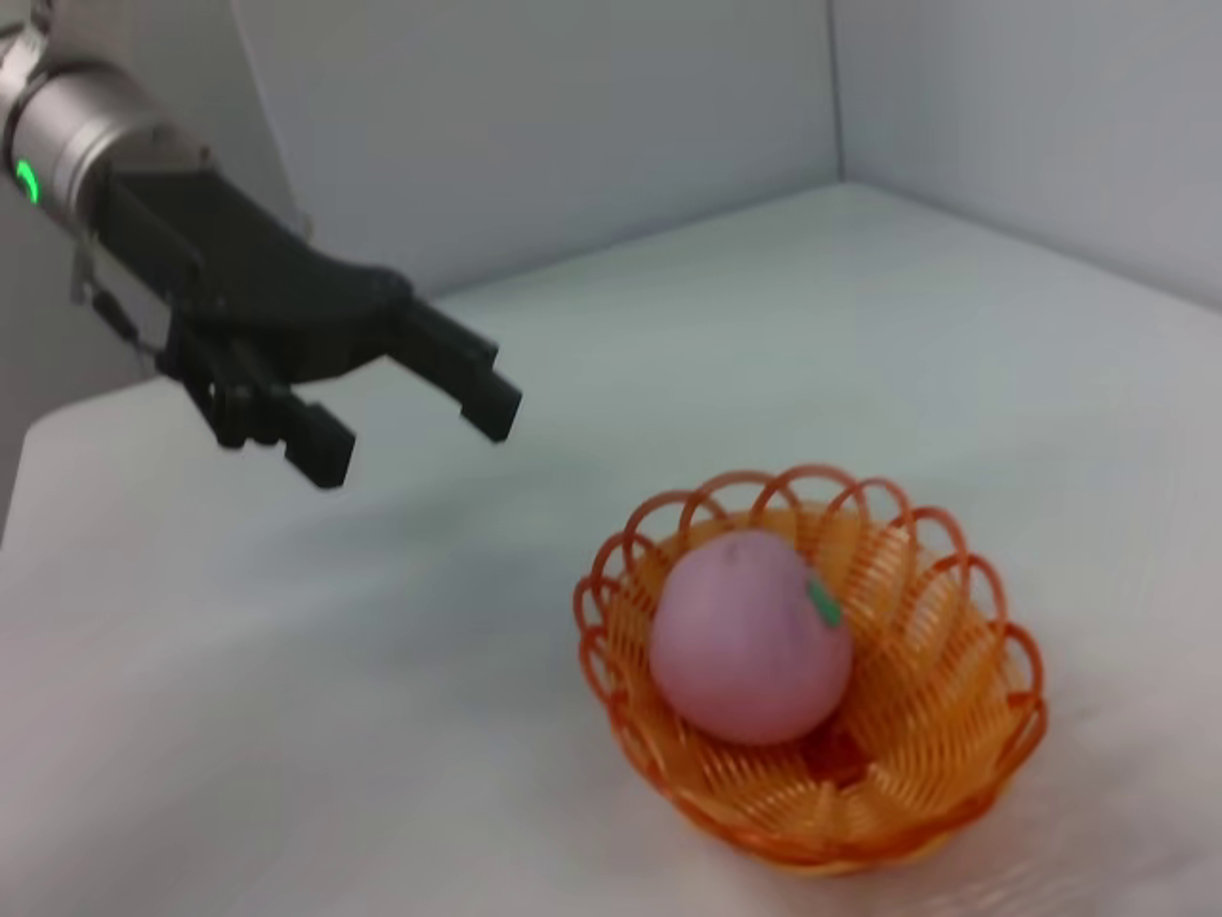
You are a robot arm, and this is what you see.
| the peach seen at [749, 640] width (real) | 6 centimeters |
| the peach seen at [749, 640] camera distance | 33 centimeters |
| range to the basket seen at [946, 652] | 36 centimeters |
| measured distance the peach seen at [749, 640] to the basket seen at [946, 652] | 7 centimeters |
